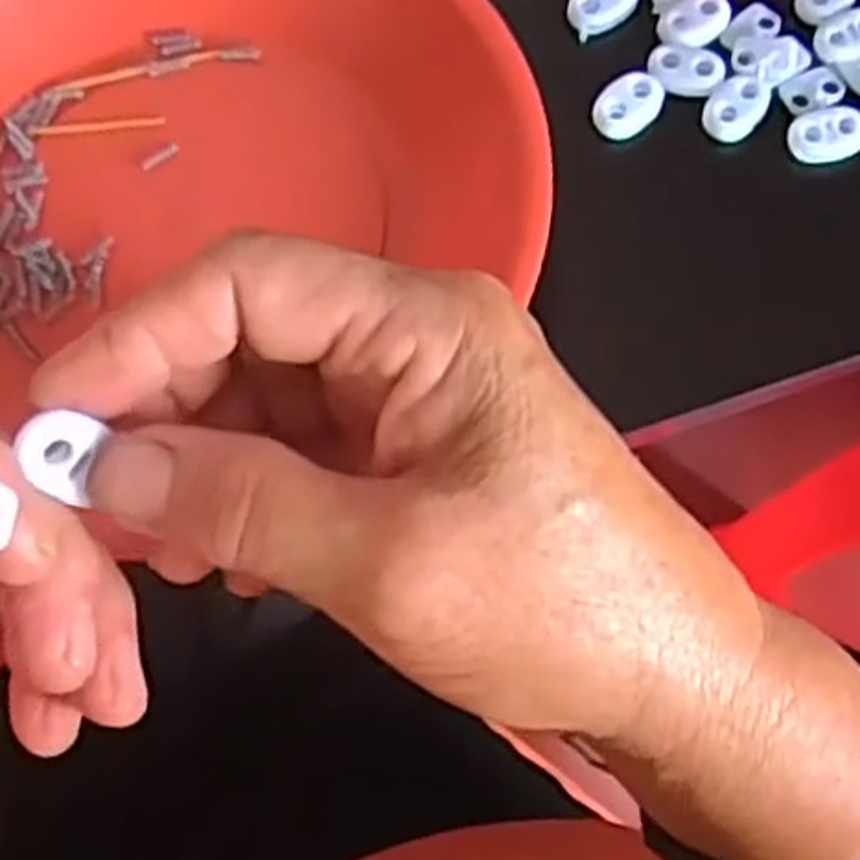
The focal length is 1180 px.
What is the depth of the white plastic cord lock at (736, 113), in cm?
33.9
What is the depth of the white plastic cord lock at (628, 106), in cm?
33.9
